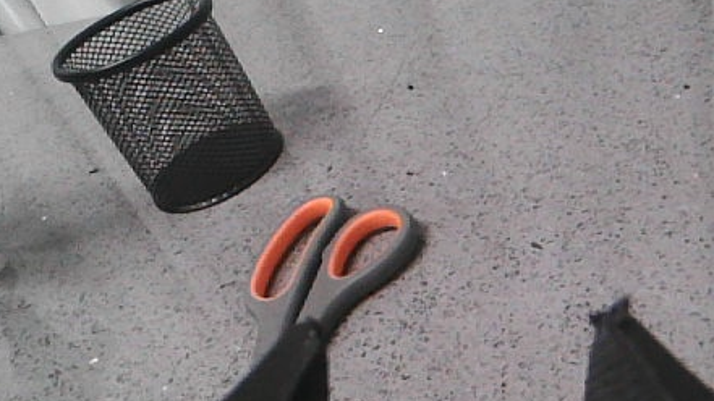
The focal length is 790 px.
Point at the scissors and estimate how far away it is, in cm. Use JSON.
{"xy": [323, 290], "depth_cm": 33.8}
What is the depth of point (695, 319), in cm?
27.8
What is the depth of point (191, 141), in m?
0.427
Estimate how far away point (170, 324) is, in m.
0.369
